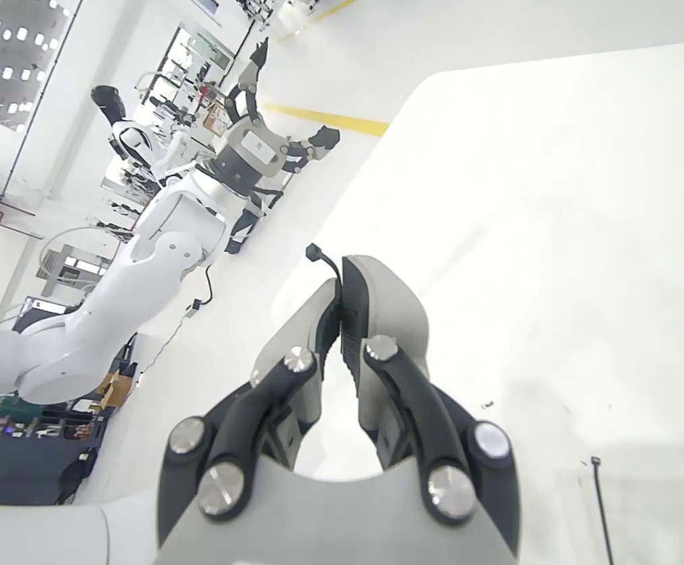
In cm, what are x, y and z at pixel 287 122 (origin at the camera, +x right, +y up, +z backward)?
(-62.4, 182.2, -336.7)

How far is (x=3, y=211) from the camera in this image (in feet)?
17.531

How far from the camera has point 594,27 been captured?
3.547 feet

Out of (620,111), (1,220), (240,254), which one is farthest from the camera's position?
(1,220)

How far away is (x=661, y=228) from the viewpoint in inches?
9.76

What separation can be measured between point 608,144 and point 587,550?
1.132 ft

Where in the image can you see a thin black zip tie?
(316, 254)

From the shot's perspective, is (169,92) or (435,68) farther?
(169,92)

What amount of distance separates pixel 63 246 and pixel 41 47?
10.989 ft

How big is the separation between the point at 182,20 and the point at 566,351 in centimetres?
778.5

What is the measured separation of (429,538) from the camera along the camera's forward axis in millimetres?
53

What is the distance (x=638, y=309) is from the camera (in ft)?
0.790

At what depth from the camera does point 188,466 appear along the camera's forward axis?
0.216 ft

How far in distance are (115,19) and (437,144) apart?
751.8 cm

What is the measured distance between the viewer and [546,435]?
0.832 feet

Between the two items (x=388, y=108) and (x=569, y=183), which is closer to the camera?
(x=569, y=183)

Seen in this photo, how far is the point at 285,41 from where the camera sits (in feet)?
15.356

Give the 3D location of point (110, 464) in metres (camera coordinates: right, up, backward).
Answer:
(-2.452, -1.913, -3.223)
